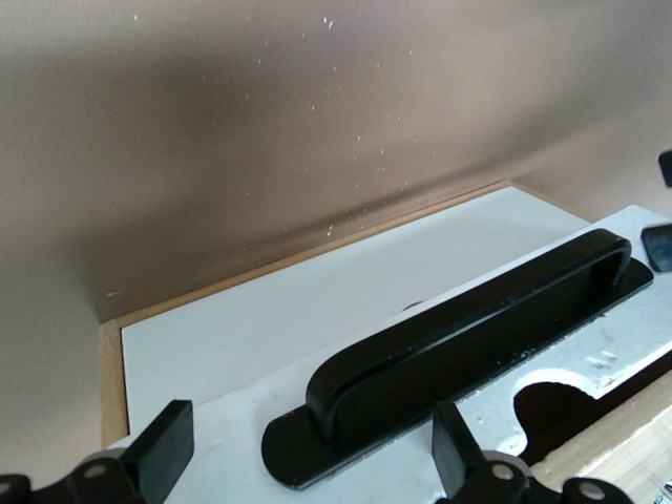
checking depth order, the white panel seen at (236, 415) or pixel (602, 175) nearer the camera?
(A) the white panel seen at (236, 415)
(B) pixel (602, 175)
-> (A)
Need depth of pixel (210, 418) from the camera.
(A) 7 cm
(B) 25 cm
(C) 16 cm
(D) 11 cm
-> (C)
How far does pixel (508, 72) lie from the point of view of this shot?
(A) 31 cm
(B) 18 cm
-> (A)
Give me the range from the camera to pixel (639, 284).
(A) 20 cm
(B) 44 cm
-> (A)
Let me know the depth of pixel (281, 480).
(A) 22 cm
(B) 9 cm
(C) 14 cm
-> (C)
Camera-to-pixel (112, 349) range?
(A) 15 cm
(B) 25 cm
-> (B)
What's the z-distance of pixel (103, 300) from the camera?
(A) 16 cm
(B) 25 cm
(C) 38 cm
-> (B)
